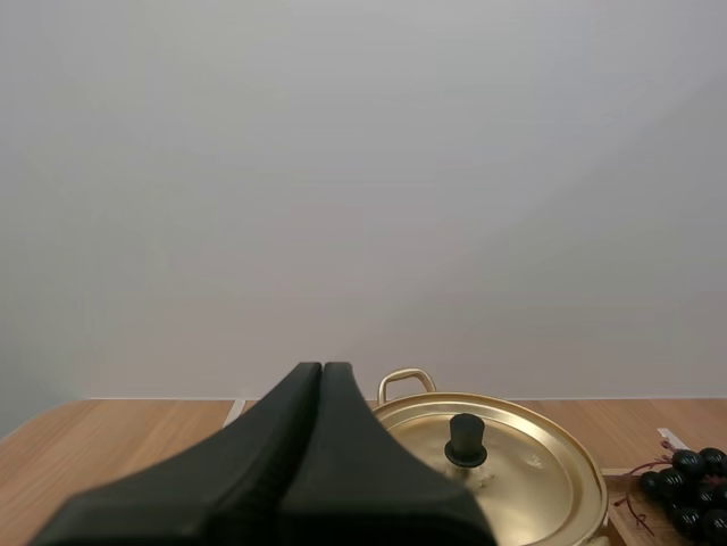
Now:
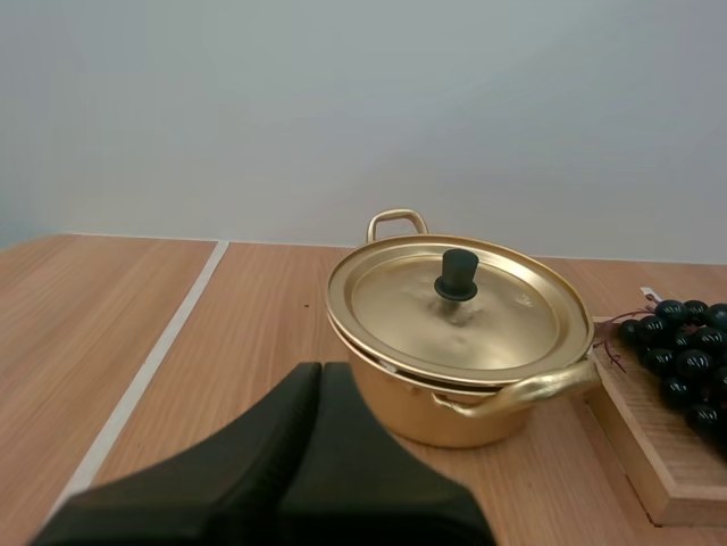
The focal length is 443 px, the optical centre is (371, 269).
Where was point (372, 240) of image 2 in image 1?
[382, 402]
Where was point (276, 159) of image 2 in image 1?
[291, 322]
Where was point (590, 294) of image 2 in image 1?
[605, 439]
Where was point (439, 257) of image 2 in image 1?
[447, 417]
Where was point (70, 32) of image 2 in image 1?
[118, 227]
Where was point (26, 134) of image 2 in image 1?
[68, 311]
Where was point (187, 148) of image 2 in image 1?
[210, 315]
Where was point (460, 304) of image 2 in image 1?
[471, 470]
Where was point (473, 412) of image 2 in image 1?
out of view
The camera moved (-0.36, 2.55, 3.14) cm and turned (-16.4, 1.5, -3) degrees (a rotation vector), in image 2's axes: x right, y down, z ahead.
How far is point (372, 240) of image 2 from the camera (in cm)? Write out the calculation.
In image 1: (382, 402)
Lens distortion: small
Without the rotation = (382, 402) rotated by (16.4, -1.5, 3) degrees = (367, 272)
Shift in y = 272 - 240 = 32 px
Pixels from centre = 272 - 269 = 3 px
Depth = (focal length · move down - pixels from centre · move ahead) / shift = (443 · 2.55 - 3 · 3.14) / 32 = (1129.65 - 9.42) / 32 = 1120.23 / 32 = 35.0 cm
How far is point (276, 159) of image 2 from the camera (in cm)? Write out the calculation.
In image 1: (291, 322)
Lens distortion: small
Without the rotation = (291, 322) rotated by (16.4, -1.5, 3) degrees = (279, 190)
Shift in y = 190 - 159 = 31 px
Pixels from centre = 190 - 269 = -79 px
Depth = (focal length · move down - pixels from centre · move ahead) / shift = (443 · 2.55 - (-79) · 3.14) / 31 = (1129.65 - (-248.06)) / 31 = 1377.71 / 31 = 44.4 cm
